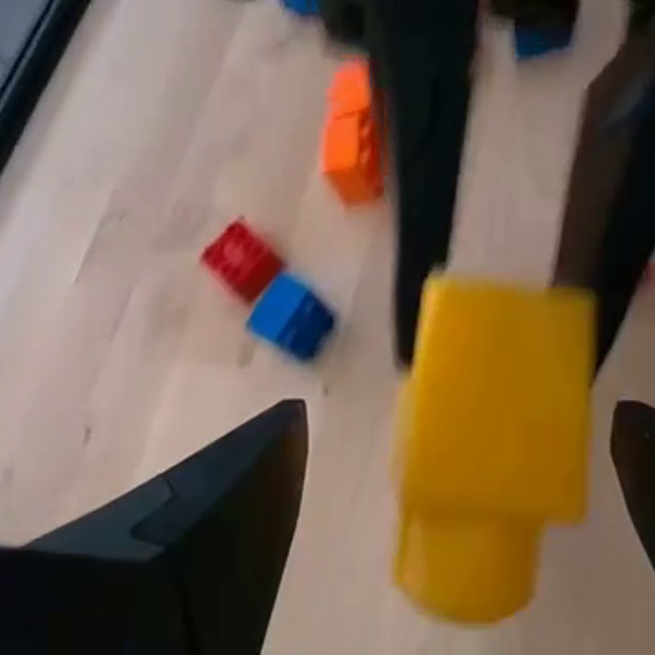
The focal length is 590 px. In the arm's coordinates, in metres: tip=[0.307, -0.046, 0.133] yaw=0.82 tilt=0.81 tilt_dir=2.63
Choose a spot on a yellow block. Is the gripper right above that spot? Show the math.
Yellow block: at (493, 426)
Where the gripper would land: (457, 436)
Offset right in the picture ~ 0.008 m
Offset up in the picture ~ -0.003 m
Picture right, in the arm's axes = (cos(yaw), sin(yaw)) = (cos(0.82), sin(0.82)) = (0.682, 0.731)
Picture up, in the arm's axes = (-sin(yaw), cos(yaw)) = (-0.731, 0.682)
Move = offset right * picture right + offset up * picture up = 0.008 * (0.682, 0.731) + (-0.003) * (-0.731, 0.682) = (0.008, 0.004) m
New position = tip + move = (0.307, -0.046) + (0.008, 0.004) = (0.315, -0.042) m
Length of the move = sqrt(0.008**2 + 0.004**2) = 0.009 m
Lined up (within 0.02 m)? 0.009 < 0.02, so yes
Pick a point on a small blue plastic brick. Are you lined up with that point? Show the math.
Small blue plastic brick: at (292, 319)
Where the gripper would land: (457, 436)
Offset right in the picture ~ -0.091 m
Offset up in the picture ~ 0.089 m
Picture right, in the arm's axes = (cos(yaw), sin(yaw)) = (cos(0.82), sin(0.82)) = (0.682, 0.731)
Picture up, in the arm's axes = (-sin(yaw), cos(yaw)) = (-0.731, 0.682)
Move = offset right * picture right + offset up * picture up = -0.091 * (0.682, 0.731) + 0.089 * (-0.731, 0.682) = (-0.127, -0.006) m
New position = tip + move = (0.307, -0.046) + (-0.127, -0.006) = (0.180, -0.052) m
Length of the move = sqrt((-0.127)**2 + (-0.006)**2) = 0.127 m
Lined up (within 0.02 m)? 0.127 >= 0.02, so no
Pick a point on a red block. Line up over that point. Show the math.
Red block: at (239, 255)
Where the gripper would land: (457, 436)
Offset right in the picture ~ -0.128 m
Offset up in the picture ~ 0.135 m
Picture right, in the arm's axes = (cos(yaw), sin(yaw)) = (cos(0.82), sin(0.82)) = (0.682, 0.731)
Picture up, in the arm's axes = (-sin(yaw), cos(yaw)) = (-0.731, 0.682)
Move = offset right * picture right + offset up * picture up = -0.128 * (0.682, 0.731) + 0.135 * (-0.731, 0.682) = (-0.186, -0.001) m
New position = tip + move = (0.307, -0.046) + (-0.186, -0.001) = (0.121, -0.047) m
Length of the move = sqrt((-0.186)**2 + (-0.001)**2) = 0.186 m
Lined up already (within 0.02 m)? 0.186 >= 0.02, so no
